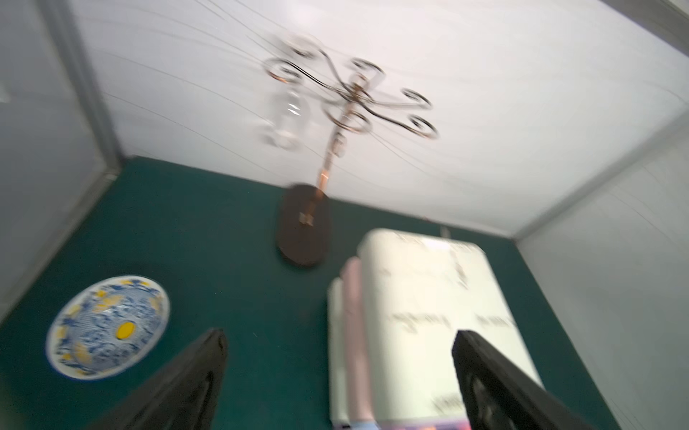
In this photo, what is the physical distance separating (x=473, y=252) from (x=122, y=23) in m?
0.626

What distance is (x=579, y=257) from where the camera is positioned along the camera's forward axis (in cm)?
67.2

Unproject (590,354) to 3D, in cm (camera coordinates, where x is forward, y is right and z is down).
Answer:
(62.1, 64.3, 35.1)

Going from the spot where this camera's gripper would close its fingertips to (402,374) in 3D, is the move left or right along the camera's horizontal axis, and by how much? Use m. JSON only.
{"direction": "right", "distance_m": 0.059}

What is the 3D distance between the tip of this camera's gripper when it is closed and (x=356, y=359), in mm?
252

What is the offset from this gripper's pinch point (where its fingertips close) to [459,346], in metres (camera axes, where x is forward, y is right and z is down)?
(0.000, 0.047, 0.000)

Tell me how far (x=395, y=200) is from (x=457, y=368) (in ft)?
2.049

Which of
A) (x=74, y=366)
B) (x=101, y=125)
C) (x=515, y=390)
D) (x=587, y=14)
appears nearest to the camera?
(x=515, y=390)

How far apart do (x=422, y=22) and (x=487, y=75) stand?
0.167 meters

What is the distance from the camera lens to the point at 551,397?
0.202ft

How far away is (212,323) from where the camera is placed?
0.394 m

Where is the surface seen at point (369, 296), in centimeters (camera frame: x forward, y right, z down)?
(29.3, 3.4, 9.9)

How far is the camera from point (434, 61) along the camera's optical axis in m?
0.433

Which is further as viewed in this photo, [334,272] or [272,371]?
[334,272]

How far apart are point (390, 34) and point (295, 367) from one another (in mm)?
537

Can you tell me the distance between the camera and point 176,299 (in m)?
0.398

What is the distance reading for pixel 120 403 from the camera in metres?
0.062

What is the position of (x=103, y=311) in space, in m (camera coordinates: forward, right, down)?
(0.342, -0.337, 0.135)

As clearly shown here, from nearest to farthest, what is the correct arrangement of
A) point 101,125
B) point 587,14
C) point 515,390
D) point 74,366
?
point 515,390 < point 74,366 < point 587,14 < point 101,125

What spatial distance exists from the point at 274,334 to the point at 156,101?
0.465 m

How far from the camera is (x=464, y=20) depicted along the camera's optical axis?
1.280ft

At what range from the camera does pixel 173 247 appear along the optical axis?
44.5 cm

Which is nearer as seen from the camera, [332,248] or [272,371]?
[272,371]

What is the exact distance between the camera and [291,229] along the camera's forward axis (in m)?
0.532

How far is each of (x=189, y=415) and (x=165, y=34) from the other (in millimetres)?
504

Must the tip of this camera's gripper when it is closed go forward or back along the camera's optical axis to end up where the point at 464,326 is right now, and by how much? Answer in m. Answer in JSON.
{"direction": "forward", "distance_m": 0.178}
